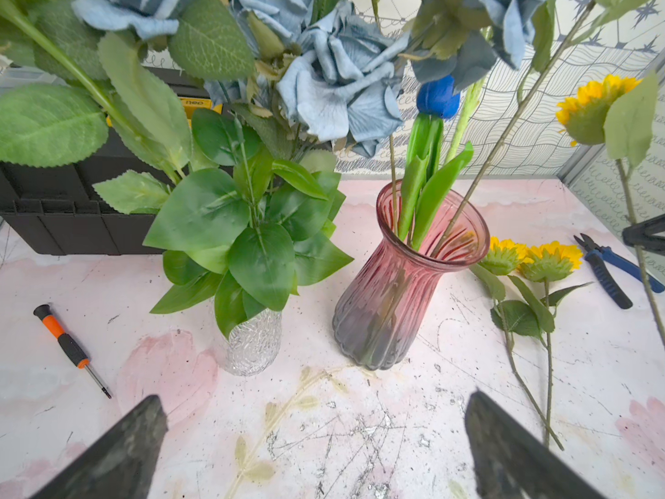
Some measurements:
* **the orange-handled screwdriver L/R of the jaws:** Left
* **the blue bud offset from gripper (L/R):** 9 cm right
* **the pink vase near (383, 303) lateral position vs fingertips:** 7 cm right
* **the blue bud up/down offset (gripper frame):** 7 cm up
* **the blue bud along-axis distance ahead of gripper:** 19 cm
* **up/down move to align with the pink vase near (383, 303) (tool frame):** 11 cm down
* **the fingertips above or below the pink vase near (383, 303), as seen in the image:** Below
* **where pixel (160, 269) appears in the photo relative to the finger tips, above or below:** Above
